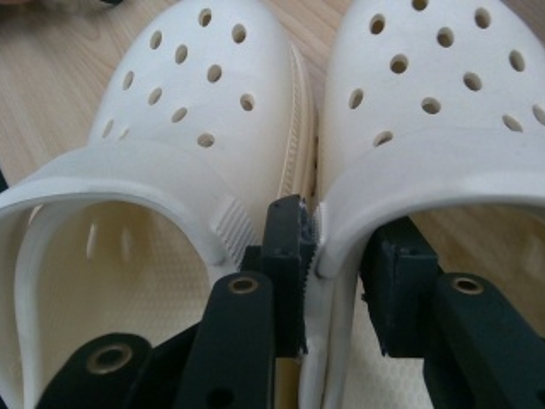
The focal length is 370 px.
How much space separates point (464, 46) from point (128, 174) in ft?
0.37

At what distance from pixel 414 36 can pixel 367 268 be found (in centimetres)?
9.3

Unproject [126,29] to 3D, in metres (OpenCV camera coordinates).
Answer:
(-0.104, -0.126, 0.273)

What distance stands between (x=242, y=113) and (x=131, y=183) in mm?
65

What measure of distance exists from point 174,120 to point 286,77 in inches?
2.14

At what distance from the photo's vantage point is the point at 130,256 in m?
0.18

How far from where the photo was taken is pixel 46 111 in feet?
0.87

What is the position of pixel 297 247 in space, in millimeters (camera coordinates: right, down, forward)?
(5, 9, 75)

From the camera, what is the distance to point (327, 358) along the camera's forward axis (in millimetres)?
88

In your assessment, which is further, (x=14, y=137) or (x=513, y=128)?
(x=14, y=137)

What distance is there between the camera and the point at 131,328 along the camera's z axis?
17.7cm

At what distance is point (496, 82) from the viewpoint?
0.11m

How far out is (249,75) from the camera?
150 mm

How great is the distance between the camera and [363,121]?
115 millimetres

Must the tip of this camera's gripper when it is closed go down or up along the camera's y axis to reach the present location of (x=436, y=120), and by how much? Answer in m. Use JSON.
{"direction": "up", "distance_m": 0.030}

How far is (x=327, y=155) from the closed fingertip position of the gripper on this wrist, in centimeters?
3.2

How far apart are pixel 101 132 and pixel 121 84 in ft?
0.09

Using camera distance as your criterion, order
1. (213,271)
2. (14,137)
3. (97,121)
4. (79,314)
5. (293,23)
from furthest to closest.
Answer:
(14,137) > (293,23) > (97,121) > (79,314) > (213,271)

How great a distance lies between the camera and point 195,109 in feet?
0.45

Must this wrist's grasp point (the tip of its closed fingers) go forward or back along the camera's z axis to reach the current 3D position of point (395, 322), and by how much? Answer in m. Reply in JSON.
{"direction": "back", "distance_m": 0.040}

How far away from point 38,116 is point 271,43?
0.19 metres

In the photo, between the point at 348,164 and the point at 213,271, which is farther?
the point at 348,164

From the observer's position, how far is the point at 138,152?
90 millimetres

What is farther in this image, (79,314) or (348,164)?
(79,314)

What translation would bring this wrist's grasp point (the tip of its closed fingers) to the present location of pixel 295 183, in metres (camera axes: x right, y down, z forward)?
(-0.007, -0.015, 0.038)

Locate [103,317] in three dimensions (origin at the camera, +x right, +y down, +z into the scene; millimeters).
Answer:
(-75, 50, 170)

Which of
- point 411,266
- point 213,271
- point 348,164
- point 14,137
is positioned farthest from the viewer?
point 14,137
